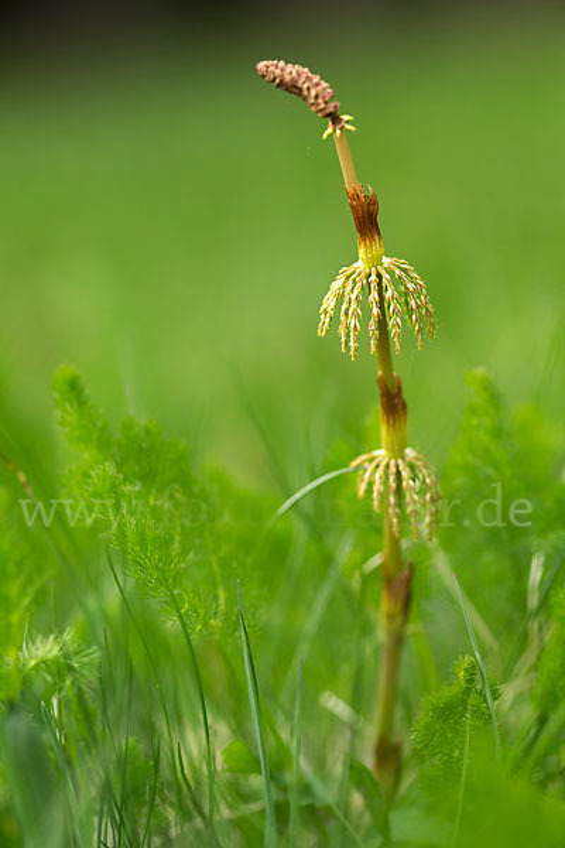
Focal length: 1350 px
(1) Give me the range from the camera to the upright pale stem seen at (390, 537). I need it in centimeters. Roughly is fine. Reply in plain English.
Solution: Relative to the camera, the upright pale stem seen at (390, 537) sits at a depth of 35 cm.
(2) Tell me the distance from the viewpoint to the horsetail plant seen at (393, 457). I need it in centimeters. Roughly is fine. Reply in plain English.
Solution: The z-distance from the camera to the horsetail plant seen at (393, 457) is 34 cm.
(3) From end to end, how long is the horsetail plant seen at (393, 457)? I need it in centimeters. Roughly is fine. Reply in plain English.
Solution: Measured end to end, the horsetail plant seen at (393, 457) is approximately 18 cm.
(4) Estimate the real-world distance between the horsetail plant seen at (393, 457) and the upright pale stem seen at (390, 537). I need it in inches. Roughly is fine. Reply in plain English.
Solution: The Euclidean distance from the horsetail plant seen at (393, 457) to the upright pale stem seen at (390, 537) measures 1 in.
